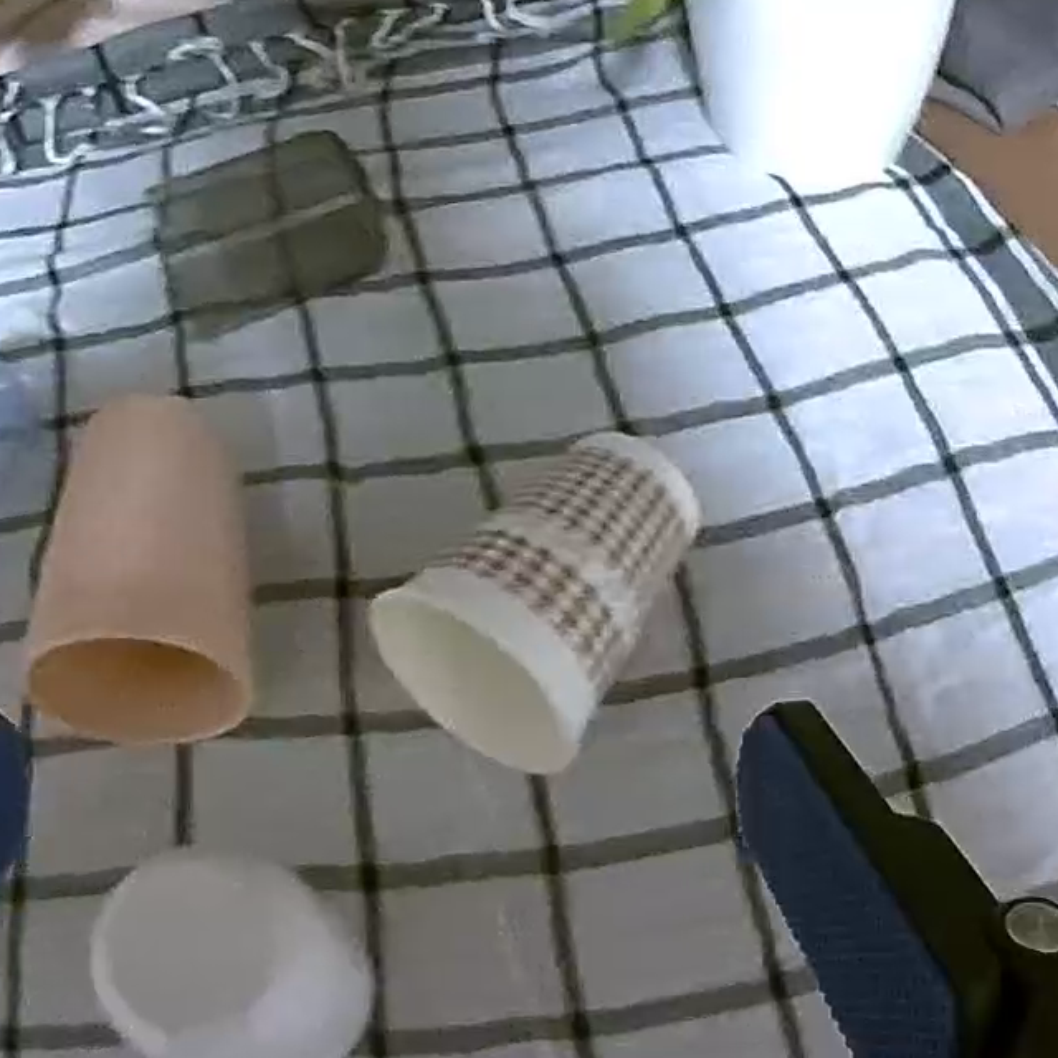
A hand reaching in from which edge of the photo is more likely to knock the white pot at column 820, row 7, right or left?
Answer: Right.
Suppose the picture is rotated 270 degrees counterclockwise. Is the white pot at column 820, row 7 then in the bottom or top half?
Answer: Bottom.
